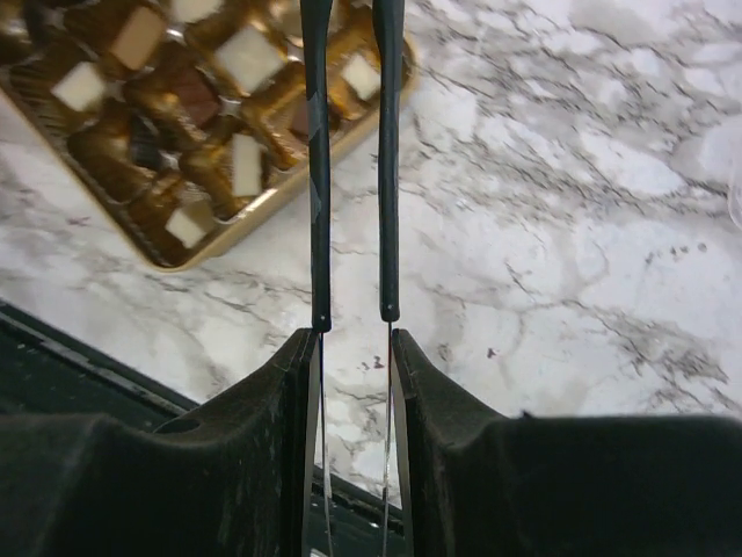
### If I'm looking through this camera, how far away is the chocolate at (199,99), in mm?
Close to 250 millimeters.

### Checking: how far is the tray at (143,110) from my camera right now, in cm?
The camera is 25.4 centimeters from the tray at (143,110).

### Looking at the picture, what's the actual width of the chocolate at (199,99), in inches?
Probably around 0.8 inches.

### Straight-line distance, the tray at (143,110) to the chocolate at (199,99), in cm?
About 3.5 centimeters.

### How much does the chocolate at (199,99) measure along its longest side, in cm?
3.1 centimeters or so.

